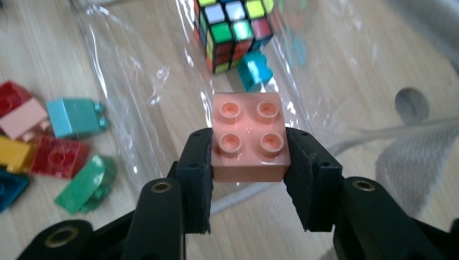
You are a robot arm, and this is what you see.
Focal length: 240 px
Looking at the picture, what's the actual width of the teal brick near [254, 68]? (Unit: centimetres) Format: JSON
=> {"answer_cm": 3.2}
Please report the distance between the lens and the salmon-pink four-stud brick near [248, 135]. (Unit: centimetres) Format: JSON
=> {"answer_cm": 9.9}
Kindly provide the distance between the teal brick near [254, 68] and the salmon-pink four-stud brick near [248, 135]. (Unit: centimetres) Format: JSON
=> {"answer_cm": 14.4}
